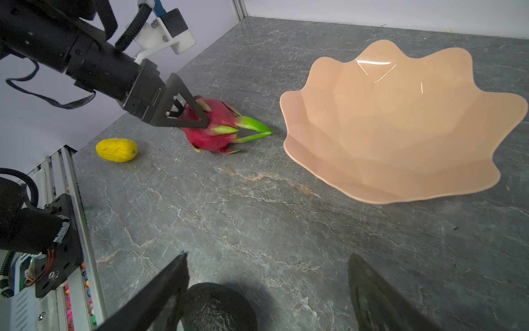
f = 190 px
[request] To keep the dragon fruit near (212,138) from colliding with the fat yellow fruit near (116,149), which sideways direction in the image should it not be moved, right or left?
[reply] Left.
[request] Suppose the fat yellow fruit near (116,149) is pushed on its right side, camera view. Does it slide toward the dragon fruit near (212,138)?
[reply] No.
